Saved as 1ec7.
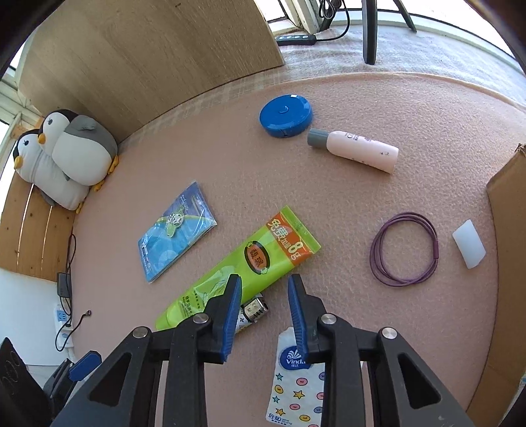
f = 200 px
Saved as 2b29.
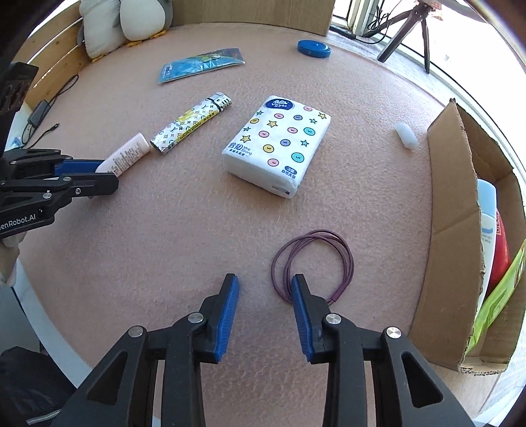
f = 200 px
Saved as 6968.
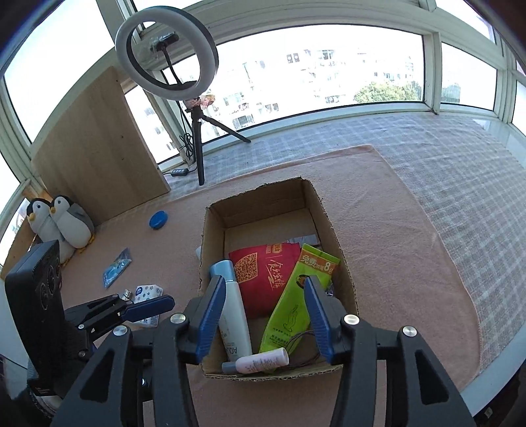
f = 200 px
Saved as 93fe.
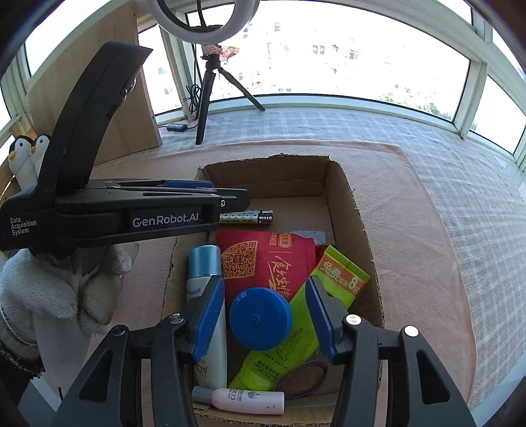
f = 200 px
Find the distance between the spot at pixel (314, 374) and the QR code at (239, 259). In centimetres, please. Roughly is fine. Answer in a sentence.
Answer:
My estimate is 13 cm.
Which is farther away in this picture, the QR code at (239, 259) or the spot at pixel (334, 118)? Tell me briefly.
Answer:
Farther: the spot at pixel (334, 118)
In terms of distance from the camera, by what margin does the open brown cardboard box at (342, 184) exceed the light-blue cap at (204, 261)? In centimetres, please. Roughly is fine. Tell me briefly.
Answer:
Approximately 4 cm.
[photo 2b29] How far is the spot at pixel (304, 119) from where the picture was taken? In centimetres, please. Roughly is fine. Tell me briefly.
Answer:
Roughly 13 cm from the viewpoint.
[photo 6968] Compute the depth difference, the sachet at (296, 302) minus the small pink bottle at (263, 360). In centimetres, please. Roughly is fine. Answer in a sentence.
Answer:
The sachet at (296, 302) is 5 cm farther back.
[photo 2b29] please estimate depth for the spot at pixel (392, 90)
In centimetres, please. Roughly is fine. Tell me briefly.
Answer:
About 19 cm.
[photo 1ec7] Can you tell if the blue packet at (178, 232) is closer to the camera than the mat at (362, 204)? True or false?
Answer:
false
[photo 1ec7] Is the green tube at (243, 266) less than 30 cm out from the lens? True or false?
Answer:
true
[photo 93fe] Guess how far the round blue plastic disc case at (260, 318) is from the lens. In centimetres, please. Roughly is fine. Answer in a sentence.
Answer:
The depth is 11 cm.
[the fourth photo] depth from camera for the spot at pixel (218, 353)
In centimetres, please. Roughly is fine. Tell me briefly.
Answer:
About 14 cm.
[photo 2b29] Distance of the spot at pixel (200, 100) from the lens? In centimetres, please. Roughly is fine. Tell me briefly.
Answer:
Approximately 17 cm.
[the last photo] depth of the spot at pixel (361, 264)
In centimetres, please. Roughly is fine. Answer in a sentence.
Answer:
The depth is 17 cm.
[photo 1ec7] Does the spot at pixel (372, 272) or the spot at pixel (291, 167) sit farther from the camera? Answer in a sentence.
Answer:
The spot at pixel (291, 167) is deeper.
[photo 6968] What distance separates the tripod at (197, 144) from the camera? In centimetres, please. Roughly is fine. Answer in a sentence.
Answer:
The depth is 45 cm.
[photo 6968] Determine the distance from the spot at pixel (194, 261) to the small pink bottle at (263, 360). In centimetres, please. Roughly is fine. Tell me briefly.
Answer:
23 cm or so.
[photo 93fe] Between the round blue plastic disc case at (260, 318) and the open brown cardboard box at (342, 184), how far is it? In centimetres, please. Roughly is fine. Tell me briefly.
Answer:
Approximately 17 cm.
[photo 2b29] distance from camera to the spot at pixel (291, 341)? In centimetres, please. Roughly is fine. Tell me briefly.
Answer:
About 12 cm.
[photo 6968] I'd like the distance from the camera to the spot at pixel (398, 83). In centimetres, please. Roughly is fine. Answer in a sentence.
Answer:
It's roughly 45 cm from the lens.
